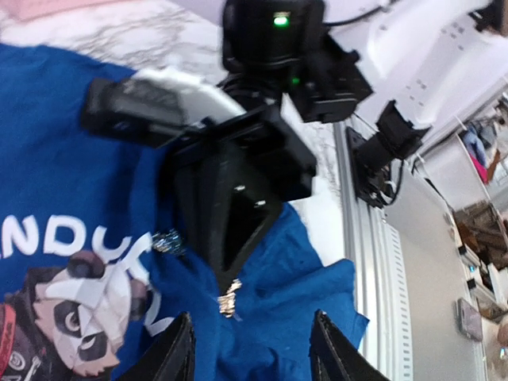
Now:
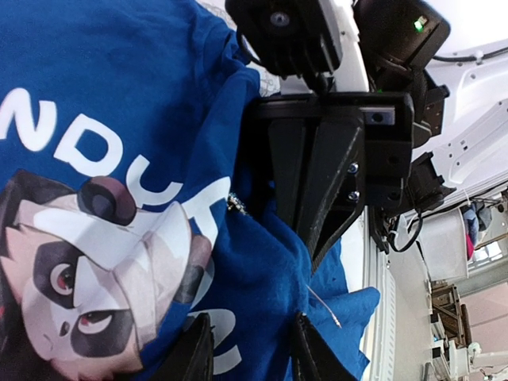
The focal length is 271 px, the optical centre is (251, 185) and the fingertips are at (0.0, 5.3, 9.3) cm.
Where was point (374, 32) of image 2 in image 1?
[249, 44]
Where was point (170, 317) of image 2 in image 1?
[130, 330]
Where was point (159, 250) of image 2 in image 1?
[112, 294]
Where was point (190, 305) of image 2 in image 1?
[143, 320]
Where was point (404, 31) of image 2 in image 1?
[271, 33]
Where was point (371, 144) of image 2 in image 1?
[263, 157]
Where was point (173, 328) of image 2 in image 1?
[135, 336]
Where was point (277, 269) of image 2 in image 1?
[187, 288]
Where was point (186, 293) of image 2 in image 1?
[135, 314]
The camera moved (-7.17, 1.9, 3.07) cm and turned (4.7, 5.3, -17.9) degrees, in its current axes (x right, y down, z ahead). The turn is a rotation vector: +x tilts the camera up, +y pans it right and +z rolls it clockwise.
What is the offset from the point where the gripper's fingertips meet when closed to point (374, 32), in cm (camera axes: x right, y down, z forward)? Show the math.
In image 1: (249, 44)
Lens distortion: too large to triangulate
Depth ≈ 15.1 cm
Right of the camera ≈ 8.3 cm
Down from the camera ≈ -10.5 cm
From the fingertips = (right, down, depth) − fingertips = (8.3, -10.5, 15.1) − (0.0, 5.3, 9.3) = (8.3, -15.8, 5.8) cm
If I closed now, would that point be between the fingertips? no
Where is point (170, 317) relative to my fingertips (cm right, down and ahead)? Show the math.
In image 1: (130, 330)
Lens distortion: too large to triangulate
Depth ≈ 7.6 cm
Right of the camera ≈ -2.6 cm
Down from the camera ≈ 4.2 cm
From the fingertips = (right, down, depth) − fingertips = (-2.6, 4.2, 7.6) − (0.0, 5.3, 9.3) = (-2.6, -1.1, -1.7) cm
If I closed now, would that point be between the fingertips? maybe
